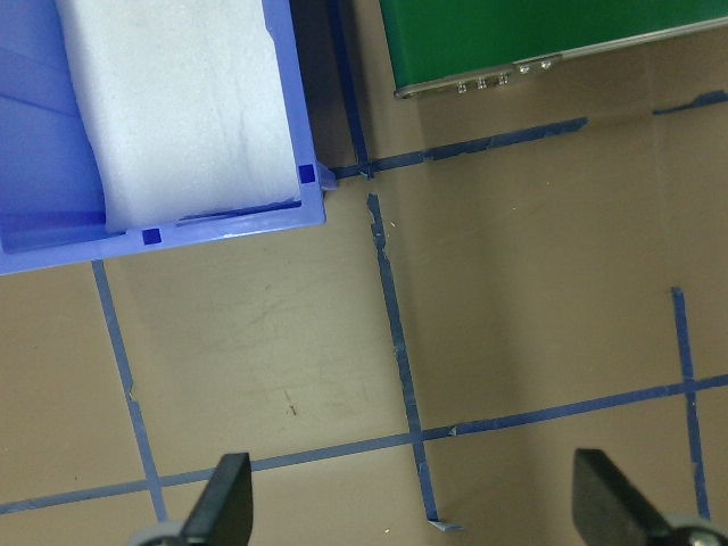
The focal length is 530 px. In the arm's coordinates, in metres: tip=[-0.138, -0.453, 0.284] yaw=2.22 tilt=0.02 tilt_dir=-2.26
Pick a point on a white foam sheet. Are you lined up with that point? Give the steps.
White foam sheet: at (175, 79)
Where the gripper would land: (386, 311)
Error right in the picture ~ -0.156 m
Error up in the picture ~ 0.187 m
Picture right, in the arm's axes = (cos(yaw), sin(yaw)) = (cos(2.22), sin(2.22)) = (-0.605, 0.797)
Picture up, in the arm's axes = (-sin(yaw), cos(yaw)) = (-0.797, -0.605)
Move = error right * picture right + error up * picture up = -0.156 * (-0.605, 0.797) + 0.187 * (-0.797, -0.605) = (-0.055, -0.237) m
Goal = tip + move = (-0.138, -0.453) + (-0.055, -0.237) = (-0.193, -0.690) m
Distance to move = sqrt((-0.055)**2 + (-0.237)**2) = 0.243 m
Lined up (within 0.02 m)? 0.243 >= 0.02, so no
